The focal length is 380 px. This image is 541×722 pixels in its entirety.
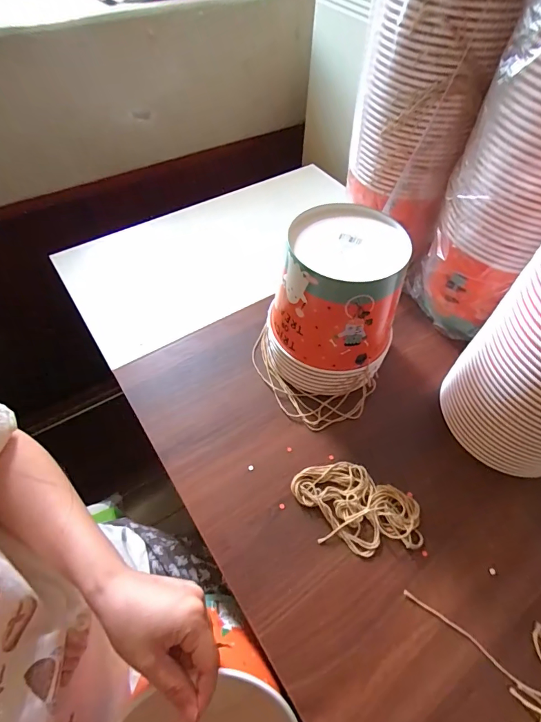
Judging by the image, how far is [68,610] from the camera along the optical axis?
14.56 inches

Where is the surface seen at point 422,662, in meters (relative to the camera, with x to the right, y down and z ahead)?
(0.138, 0.273, 0.348)

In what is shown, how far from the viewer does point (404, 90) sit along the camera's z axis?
46.4cm

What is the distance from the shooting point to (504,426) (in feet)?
1.428

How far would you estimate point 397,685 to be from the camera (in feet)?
1.108

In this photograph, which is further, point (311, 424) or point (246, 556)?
point (311, 424)

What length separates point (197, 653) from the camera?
0.285 m

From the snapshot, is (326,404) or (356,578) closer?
(356,578)

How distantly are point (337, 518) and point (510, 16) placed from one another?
1.803ft

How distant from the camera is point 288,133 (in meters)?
1.063

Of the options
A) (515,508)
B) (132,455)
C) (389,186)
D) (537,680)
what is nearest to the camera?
(537,680)

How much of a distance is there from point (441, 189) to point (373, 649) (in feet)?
1.813

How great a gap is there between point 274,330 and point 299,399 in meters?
0.095

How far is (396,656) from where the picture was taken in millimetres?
350

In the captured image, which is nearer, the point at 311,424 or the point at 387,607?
the point at 387,607

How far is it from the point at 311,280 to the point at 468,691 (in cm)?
39.7

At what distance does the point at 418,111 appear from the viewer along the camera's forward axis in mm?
471

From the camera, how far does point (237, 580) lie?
1.257 feet

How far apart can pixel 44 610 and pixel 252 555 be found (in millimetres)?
189

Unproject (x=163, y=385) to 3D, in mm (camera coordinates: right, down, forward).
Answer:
(-142, 33, 513)

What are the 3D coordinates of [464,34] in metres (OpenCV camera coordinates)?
(0.205, -0.346, 0.407)

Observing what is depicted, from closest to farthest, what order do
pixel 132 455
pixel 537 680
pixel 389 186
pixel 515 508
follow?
pixel 537 680 < pixel 515 508 < pixel 389 186 < pixel 132 455

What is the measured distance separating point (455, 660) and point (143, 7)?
1060 millimetres
